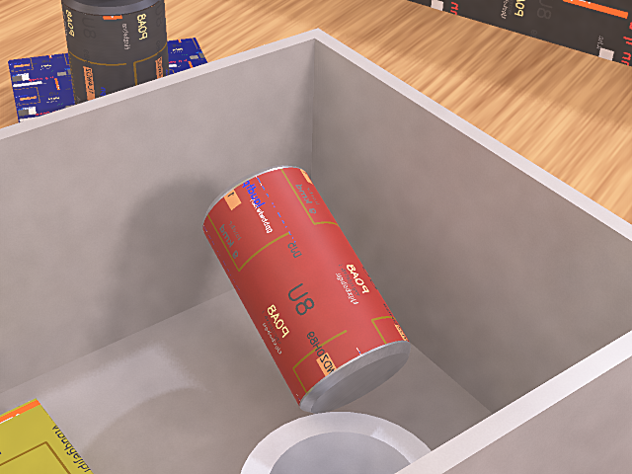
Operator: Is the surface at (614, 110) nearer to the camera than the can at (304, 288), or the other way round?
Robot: the can at (304, 288)
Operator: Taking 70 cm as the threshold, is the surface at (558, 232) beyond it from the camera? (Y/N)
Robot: N
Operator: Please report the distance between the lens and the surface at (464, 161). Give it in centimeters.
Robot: 55.1 cm
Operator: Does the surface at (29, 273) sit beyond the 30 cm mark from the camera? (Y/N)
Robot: Y
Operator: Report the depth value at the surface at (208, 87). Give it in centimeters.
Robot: 59.4 cm
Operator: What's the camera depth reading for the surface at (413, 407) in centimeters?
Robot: 61.6 cm
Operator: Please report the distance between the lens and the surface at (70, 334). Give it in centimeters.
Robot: 62.7 cm
